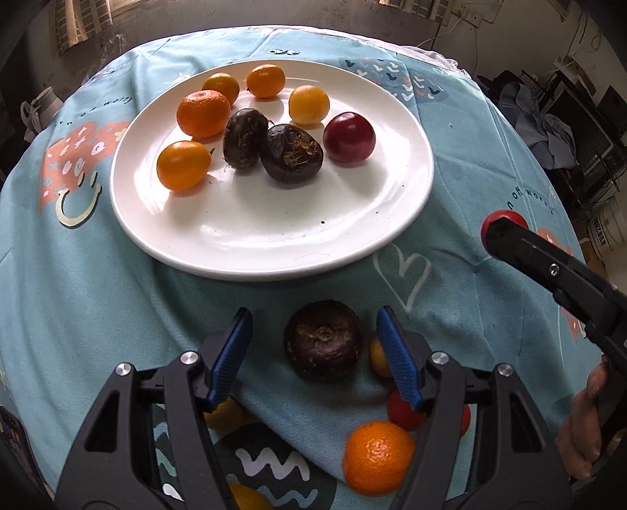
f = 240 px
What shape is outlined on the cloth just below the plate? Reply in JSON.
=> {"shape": "heart", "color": "white"}
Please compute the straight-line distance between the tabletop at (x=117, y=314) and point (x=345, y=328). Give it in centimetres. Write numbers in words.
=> fourteen centimetres
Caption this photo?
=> A gripper with blue-padded fingers reaches for a dark round fruit beside a white plate of fruit.
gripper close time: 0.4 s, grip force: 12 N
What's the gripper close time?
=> The gripper close time is 0.4 s.
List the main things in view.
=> There is a white plate, orange, red and dark fruits, a patterned blue cloth, a black gripper with blue pads, and part of a person's hand.
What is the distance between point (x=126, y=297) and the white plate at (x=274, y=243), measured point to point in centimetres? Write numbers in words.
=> eleven centimetres
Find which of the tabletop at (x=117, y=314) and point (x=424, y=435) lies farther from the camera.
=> the tabletop at (x=117, y=314)
